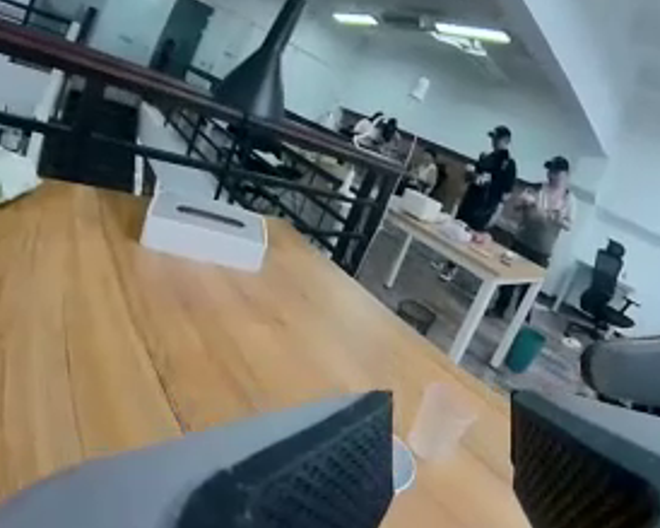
| distance camera to the spot at pixel [217, 454] | 7.7 centimeters |
| dark lamp (x, y) | [266, 63] |
| the white tissue box or the spot at pixel [581, 336] in front | the white tissue box |
